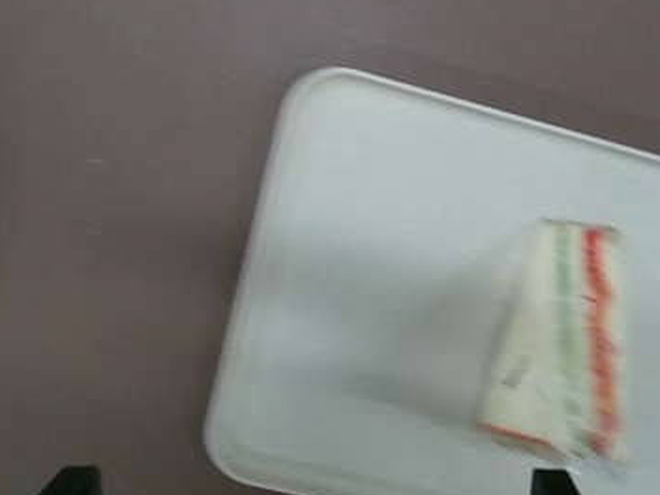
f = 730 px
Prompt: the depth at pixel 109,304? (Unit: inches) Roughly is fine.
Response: 18 inches

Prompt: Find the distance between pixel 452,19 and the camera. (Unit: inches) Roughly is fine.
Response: 17 inches

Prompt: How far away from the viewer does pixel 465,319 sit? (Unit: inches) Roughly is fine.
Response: 18 inches

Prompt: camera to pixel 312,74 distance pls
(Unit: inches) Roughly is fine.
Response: 17 inches

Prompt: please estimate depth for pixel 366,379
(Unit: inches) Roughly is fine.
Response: 18 inches

